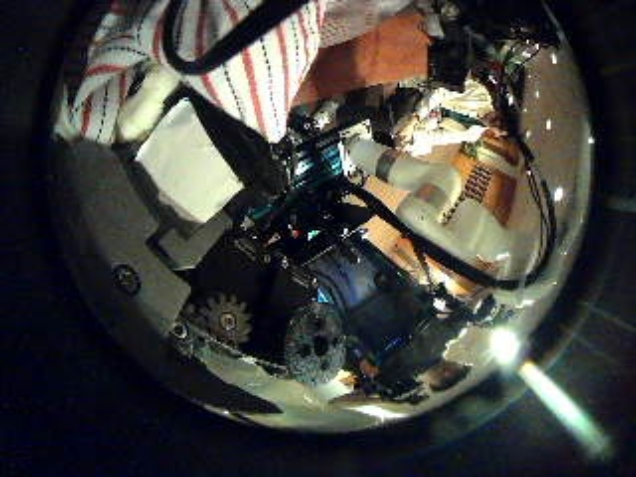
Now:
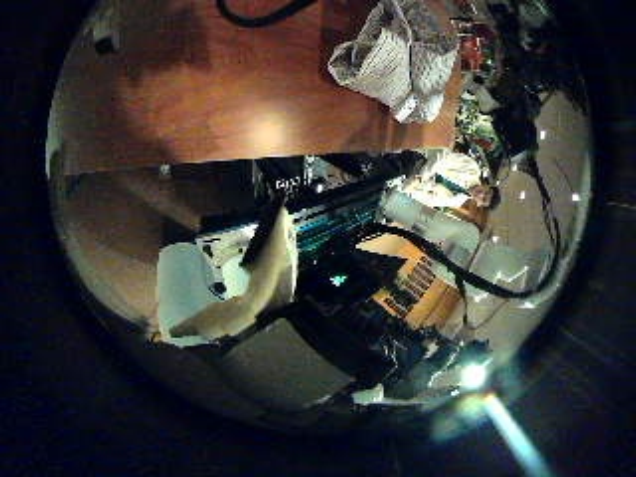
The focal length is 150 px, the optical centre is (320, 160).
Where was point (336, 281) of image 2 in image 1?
[311, 235]
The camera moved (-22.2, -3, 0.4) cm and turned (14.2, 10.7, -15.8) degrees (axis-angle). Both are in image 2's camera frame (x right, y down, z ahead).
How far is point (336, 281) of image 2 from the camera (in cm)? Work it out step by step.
Match in image 1: (311, 235)
Lens distortion: too large to triangulate
Estimated depth ≈ 33.6 cm
